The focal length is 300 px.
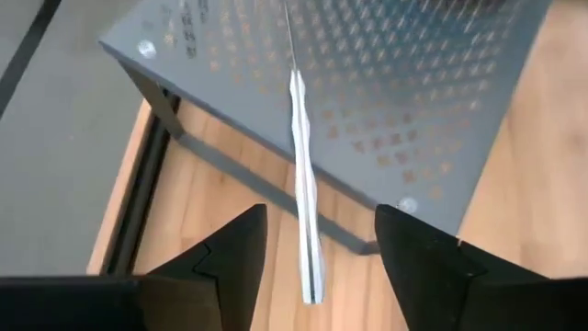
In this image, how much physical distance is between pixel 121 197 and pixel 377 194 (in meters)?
0.24

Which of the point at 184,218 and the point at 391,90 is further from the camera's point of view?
the point at 184,218

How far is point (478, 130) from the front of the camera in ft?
0.56

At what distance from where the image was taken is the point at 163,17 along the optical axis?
6.94 inches

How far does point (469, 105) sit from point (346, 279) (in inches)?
7.41

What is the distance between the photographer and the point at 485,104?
0.18m

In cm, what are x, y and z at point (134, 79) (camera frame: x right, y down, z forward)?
(-11.6, -6.3, 21.1)

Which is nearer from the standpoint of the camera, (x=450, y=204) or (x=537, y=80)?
(x=450, y=204)

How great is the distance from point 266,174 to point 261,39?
6.21 inches

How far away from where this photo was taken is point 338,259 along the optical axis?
289 mm

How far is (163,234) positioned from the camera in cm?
28.3

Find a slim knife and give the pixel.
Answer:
[303, 175]

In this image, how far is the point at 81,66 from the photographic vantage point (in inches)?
47.95

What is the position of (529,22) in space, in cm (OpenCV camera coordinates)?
(15.6, -9.7, 19.6)

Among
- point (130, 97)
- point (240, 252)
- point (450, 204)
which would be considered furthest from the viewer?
point (130, 97)

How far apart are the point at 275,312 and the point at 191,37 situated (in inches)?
9.18

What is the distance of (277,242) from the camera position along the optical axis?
289 mm

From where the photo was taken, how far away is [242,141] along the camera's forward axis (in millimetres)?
320
